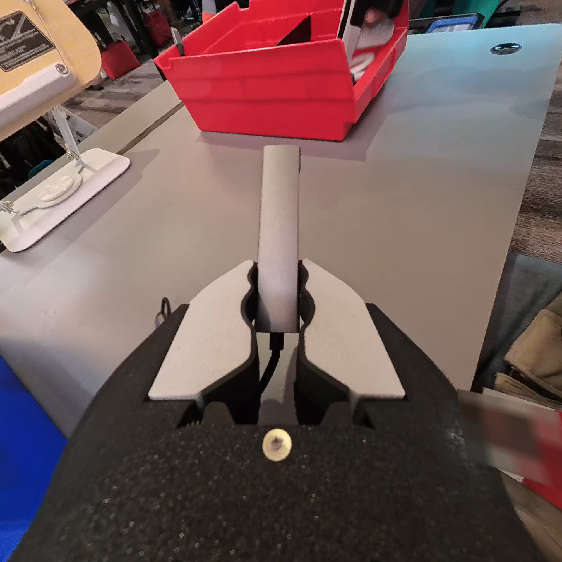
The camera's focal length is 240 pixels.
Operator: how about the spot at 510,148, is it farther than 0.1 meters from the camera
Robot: yes
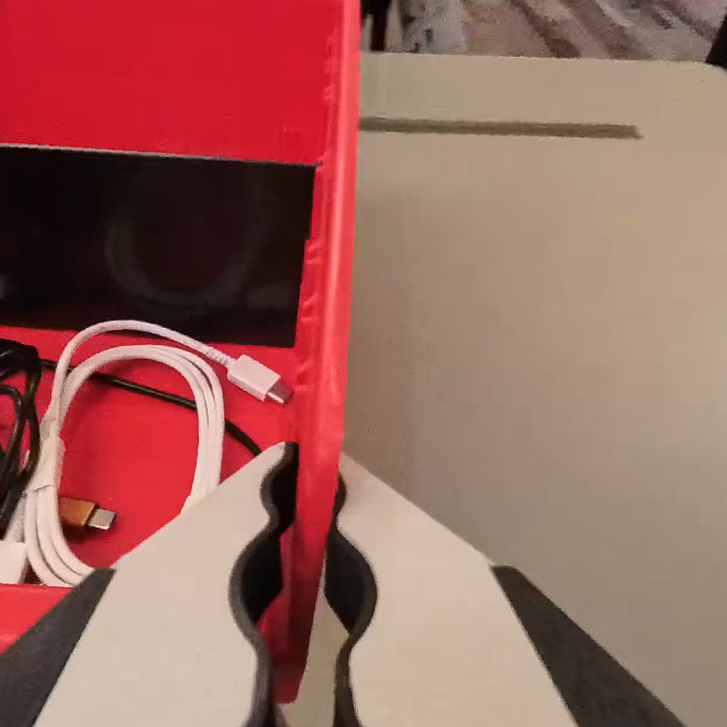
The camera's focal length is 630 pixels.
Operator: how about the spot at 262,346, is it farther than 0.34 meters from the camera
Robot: no
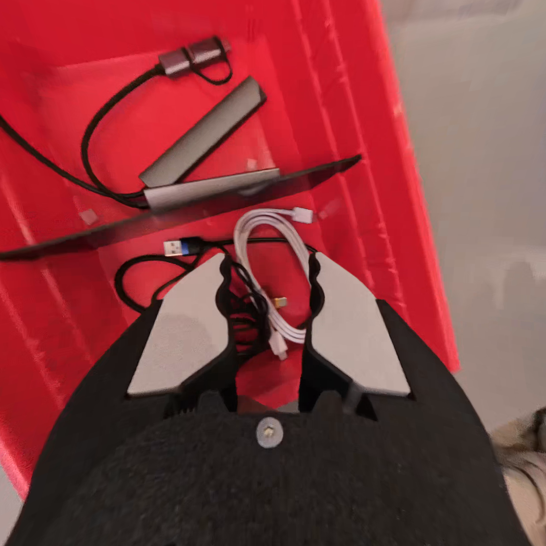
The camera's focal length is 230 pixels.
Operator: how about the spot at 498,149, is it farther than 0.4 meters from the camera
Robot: no
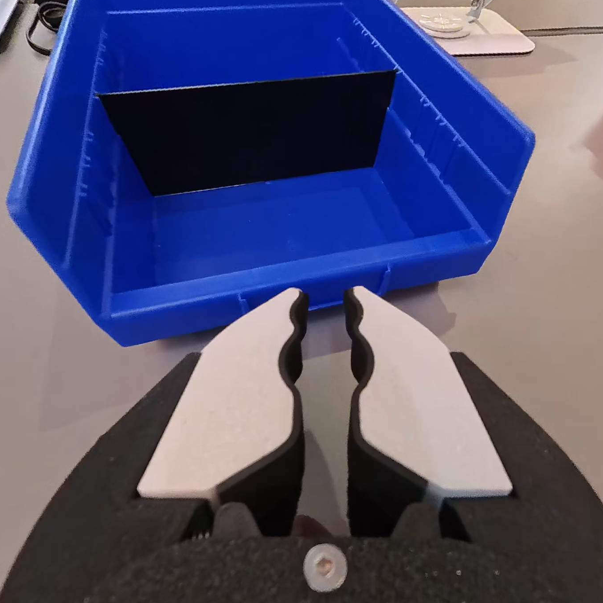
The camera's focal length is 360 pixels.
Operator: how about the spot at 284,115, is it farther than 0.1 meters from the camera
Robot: yes
